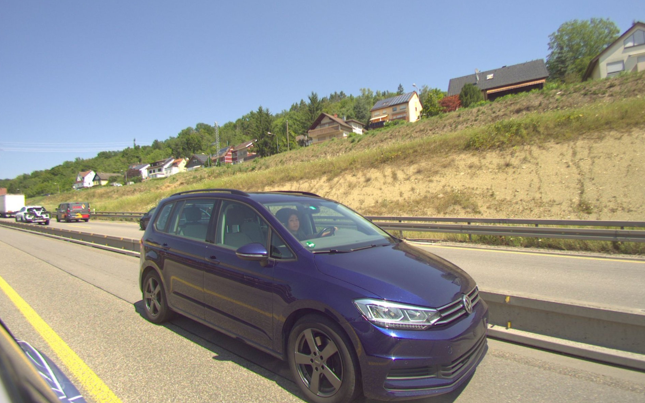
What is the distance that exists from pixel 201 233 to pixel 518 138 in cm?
2003

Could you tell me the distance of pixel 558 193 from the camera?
14820 millimetres

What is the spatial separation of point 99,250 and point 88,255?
57.4 inches

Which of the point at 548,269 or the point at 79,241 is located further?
the point at 79,241

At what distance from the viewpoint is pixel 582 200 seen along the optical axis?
45.1 ft

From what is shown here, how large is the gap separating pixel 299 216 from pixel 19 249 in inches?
525

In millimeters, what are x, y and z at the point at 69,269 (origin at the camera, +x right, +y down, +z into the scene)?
(-6058, 1576, 7989)

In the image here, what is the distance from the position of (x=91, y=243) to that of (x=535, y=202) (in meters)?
17.9

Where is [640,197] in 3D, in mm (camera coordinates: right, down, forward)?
(11840, -134, 12871)

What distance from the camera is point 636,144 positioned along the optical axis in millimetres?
15420

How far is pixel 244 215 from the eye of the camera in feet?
15.8

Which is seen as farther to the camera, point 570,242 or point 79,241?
point 79,241

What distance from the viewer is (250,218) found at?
486cm

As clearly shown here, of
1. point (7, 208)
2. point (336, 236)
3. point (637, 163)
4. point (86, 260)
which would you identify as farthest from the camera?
point (7, 208)

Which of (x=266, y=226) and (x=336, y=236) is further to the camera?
(x=266, y=226)

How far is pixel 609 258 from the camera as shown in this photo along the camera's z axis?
860cm

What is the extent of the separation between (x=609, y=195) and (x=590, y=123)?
6.27m

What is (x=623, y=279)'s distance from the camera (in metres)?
6.36

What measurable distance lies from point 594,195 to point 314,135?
64246mm

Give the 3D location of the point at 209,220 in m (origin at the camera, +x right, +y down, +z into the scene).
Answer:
(-1.19, 0.19, 3.54)

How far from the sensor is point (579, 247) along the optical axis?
9.80m

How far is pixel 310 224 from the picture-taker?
4.51m

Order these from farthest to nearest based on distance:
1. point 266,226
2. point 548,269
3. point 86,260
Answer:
1. point 86,260
2. point 548,269
3. point 266,226
